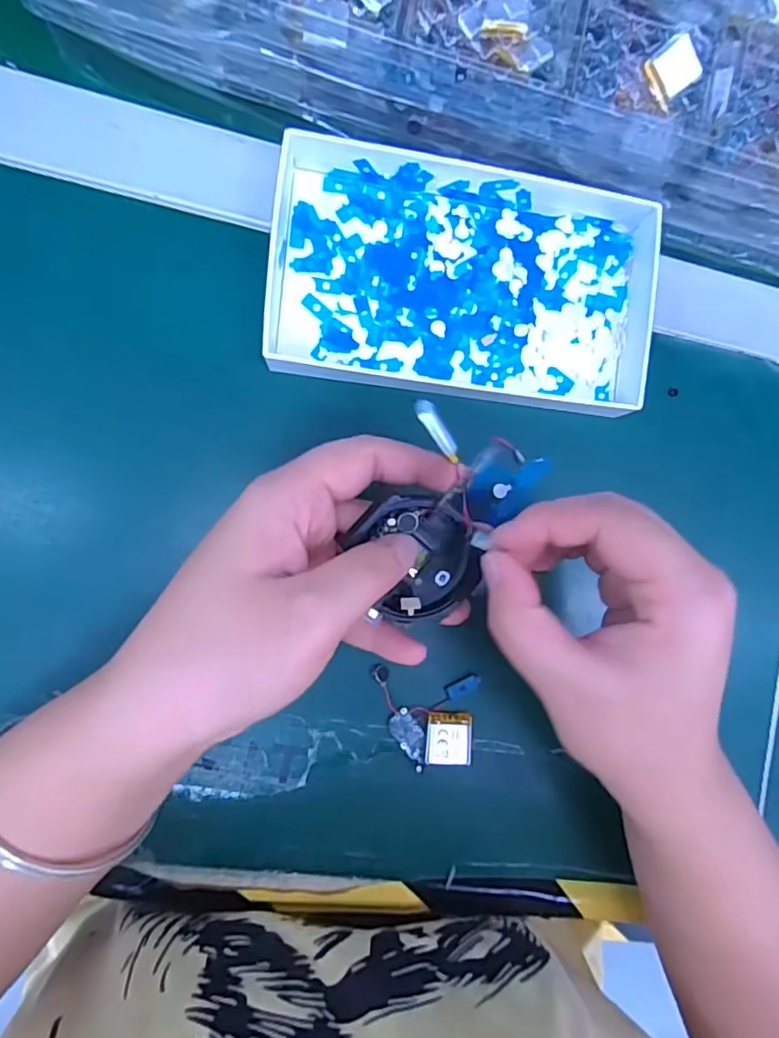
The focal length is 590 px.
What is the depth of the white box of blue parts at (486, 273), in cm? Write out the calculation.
Endpoints: (268, 247), (654, 300)
Physical size ≈ 18.2 cm
Size in pixels = √((654 − 268)² + (300 − 247)²) = 390 px
Depth = focal length × physical size ÷ size in pixels = 590 × 18.2 ÷ 390 = 27.5 cm
